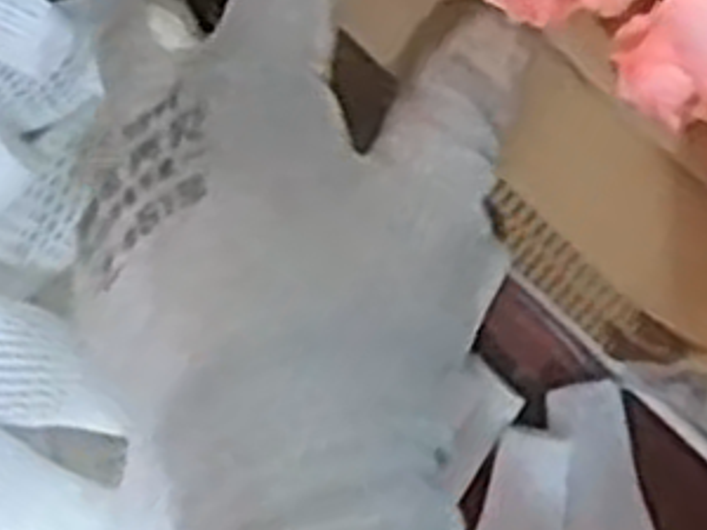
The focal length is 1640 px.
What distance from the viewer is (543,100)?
1.169 feet

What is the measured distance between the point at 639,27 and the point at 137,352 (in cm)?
12.0

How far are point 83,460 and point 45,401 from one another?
0.018m

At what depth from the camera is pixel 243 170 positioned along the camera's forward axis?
31.1cm

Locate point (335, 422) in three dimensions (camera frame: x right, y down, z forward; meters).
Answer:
(-0.003, 0.028, 0.297)

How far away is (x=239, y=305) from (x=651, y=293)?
0.094 metres

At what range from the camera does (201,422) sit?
31.3 cm

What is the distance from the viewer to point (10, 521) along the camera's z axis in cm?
39.6

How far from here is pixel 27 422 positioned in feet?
1.305

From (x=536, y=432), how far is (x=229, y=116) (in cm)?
14.8

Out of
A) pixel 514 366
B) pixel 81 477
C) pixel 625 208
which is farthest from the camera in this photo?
pixel 514 366

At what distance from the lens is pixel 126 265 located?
0.328 metres

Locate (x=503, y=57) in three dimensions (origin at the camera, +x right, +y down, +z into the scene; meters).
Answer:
(0.032, -0.044, 0.345)

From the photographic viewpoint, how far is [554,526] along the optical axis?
16.38 inches

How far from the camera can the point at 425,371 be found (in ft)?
1.014

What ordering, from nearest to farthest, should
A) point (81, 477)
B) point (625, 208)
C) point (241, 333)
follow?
point (241, 333)
point (625, 208)
point (81, 477)

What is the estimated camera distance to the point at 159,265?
32.1cm

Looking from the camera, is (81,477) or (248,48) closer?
(248,48)

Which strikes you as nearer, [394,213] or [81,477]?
[394,213]

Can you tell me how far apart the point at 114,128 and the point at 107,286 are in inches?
1.27

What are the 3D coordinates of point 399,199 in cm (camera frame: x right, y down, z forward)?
(0.9, -1.3, 31.8)

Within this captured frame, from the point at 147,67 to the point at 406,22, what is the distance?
60 millimetres

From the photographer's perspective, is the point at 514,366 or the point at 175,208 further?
the point at 514,366
